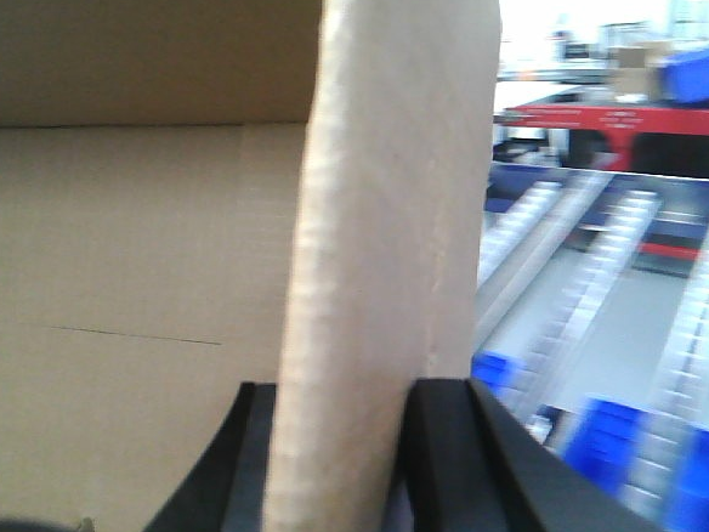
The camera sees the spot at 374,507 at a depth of 8.5 centimetres.
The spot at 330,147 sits 7.2 centimetres from the camera.
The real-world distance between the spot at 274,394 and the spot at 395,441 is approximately 2.1 centimetres.
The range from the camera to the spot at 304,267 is 7.0 centimetres.
